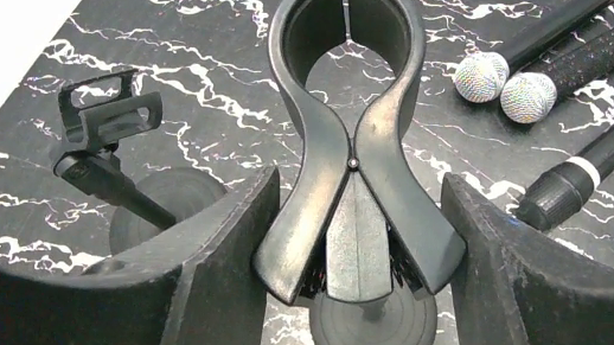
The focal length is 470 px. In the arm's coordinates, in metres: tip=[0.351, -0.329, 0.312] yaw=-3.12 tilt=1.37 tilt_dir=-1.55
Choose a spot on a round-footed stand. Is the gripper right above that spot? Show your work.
Round-footed stand: pixel (371, 344)
Where the gripper would land: (361, 182)
Gap right in the picture: about 0.005 m
Gap up in the picture: about -0.032 m
Picture right, in the arm's axes = (cos(yaw), sin(yaw)) = (cos(-3.12), sin(-3.12)) = (-1.000, -0.022)
Picture up, in the arm's axes = (-sin(yaw), cos(yaw)) = (0.022, -1.000)
Move = gap right * picture right + gap up * picture up = 0.005 * (-1.000, -0.022) + (-0.032) * (0.022, -1.000) = (-0.006, 0.032) m
New position = tip + move = (0.351, -0.329) + (-0.006, 0.032) = (0.345, -0.297) m
Length of the move = sqrt((-0.006)^2 + 0.032^2) = 0.033 m
Lined up (within 0.02 m)? 0.033 >= 0.02, so no
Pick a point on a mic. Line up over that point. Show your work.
Mic: pixel (483, 74)
Where the gripper would land: (361, 182)
Gap right in the picture: about 0.116 m
Gap up in the picture: about 0.209 m
Picture right, in the arm's axes = (cos(yaw), sin(yaw)) = (cos(-3.12), sin(-3.12)) = (-1.000, -0.022)
Picture up, in the arm's axes = (-sin(yaw), cos(yaw)) = (0.022, -1.000)
Move = gap right * picture right + gap up * picture up = 0.116 * (-1.000, -0.022) + 0.209 * (0.022, -1.000) = (-0.111, -0.212) m
New position = tip + move = (0.351, -0.329) + (-0.111, -0.212) = (0.240, -0.541) m
Length of the move = sqrt((-0.111)^2 + (-0.212)^2) = 0.239 m
Already lined up (within 0.02 m)? 0.239 >= 0.02, so no
